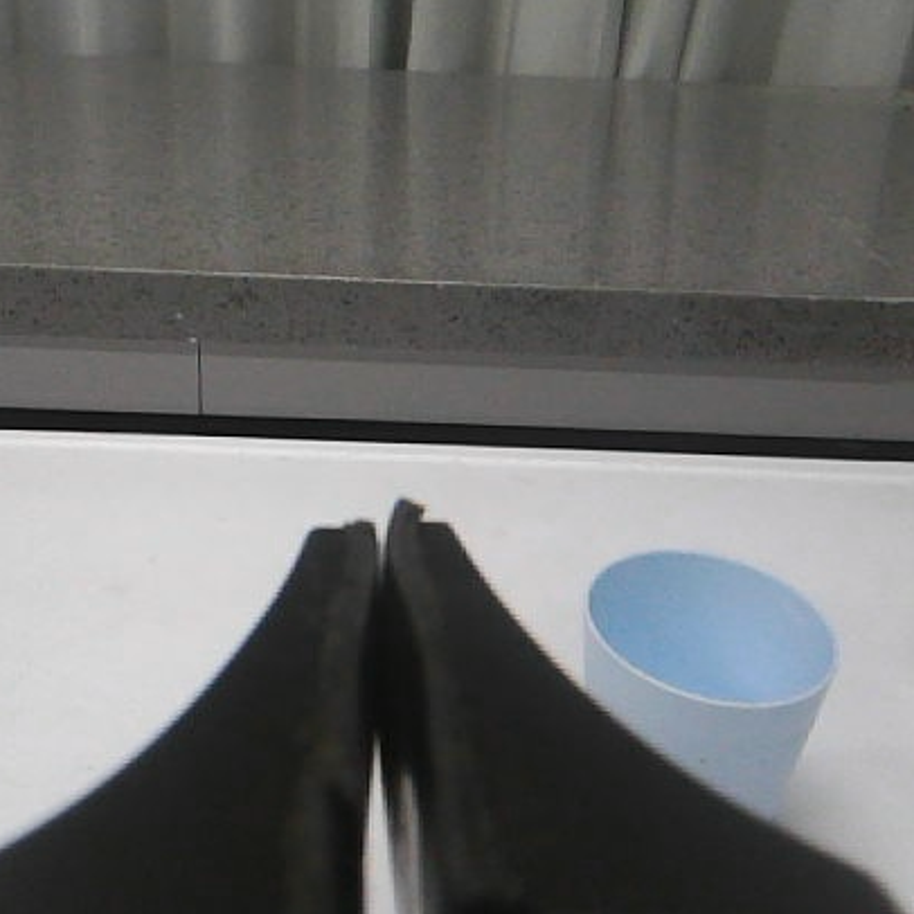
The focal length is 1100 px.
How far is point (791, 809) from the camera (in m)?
0.384
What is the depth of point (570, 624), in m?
0.473
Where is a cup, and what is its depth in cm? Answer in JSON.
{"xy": [708, 656], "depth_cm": 38.5}
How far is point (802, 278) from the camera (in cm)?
59.5
